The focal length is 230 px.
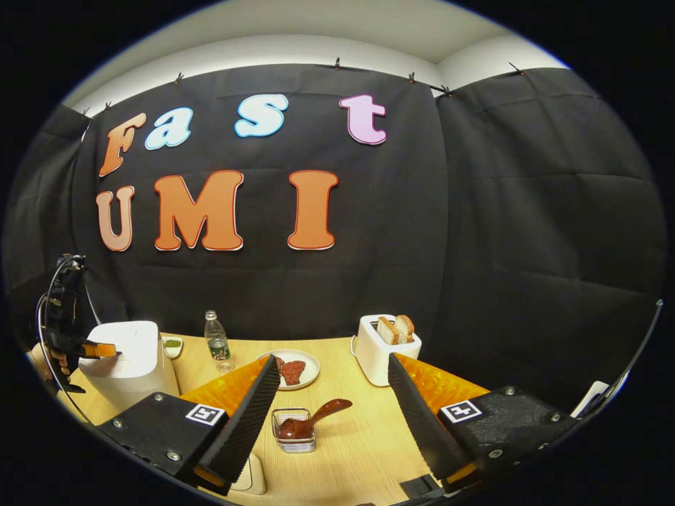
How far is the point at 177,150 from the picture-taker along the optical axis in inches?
22.99

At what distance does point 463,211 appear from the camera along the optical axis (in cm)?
76.8

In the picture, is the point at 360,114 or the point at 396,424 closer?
the point at 396,424

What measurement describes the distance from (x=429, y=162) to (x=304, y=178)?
0.51 m

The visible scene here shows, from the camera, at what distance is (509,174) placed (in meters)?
0.56

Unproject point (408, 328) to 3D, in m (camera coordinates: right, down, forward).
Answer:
(0.171, 0.202, 0.490)

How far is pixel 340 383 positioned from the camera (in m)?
0.50

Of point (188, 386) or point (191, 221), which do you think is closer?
point (188, 386)

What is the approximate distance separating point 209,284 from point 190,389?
421 mm

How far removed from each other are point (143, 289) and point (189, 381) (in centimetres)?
49.7

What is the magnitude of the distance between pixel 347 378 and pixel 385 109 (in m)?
1.08

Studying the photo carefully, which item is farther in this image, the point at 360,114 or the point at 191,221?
the point at 360,114

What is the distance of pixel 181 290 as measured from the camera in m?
0.68

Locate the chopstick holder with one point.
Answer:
(299, 446)

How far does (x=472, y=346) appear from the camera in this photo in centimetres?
67.0

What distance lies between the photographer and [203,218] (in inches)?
25.57

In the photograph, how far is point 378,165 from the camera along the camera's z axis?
0.76m

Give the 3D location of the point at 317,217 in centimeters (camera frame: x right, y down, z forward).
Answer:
(-6.6, -13.3, 73.6)
